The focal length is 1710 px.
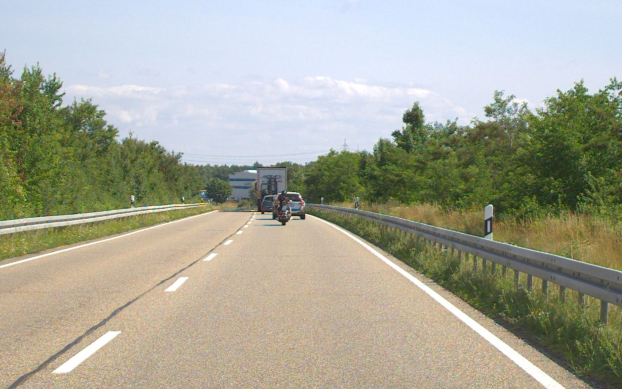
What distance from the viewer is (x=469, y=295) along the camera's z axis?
78.9 ft

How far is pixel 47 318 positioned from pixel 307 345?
4.67m

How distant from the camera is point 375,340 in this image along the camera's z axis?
55.7ft

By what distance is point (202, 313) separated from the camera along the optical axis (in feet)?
67.7

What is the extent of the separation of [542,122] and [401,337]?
46.1 metres

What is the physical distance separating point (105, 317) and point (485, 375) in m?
7.02

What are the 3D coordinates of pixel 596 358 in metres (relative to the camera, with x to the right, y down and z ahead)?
(2.36, 1.35, 14.11)

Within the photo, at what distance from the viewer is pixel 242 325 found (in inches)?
745

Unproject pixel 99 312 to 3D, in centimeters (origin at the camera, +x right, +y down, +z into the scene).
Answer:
(-256, 142, 2075)

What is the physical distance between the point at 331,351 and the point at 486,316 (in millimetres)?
4401

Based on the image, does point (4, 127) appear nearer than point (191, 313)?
No

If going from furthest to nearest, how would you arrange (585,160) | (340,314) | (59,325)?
(585,160) → (340,314) → (59,325)

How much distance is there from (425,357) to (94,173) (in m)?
64.2

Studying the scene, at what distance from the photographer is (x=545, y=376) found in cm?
1369

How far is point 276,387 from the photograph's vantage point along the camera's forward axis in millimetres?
12937

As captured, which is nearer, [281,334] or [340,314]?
[281,334]

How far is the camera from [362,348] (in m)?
16.1

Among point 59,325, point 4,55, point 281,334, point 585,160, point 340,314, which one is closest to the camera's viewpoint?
point 281,334

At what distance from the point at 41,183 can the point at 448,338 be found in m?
46.1

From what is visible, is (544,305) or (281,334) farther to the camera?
(544,305)

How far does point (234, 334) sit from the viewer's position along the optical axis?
1762cm

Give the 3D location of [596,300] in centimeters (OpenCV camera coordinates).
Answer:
(292, 107, 1747)

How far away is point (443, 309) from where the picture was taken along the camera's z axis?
69.6 ft
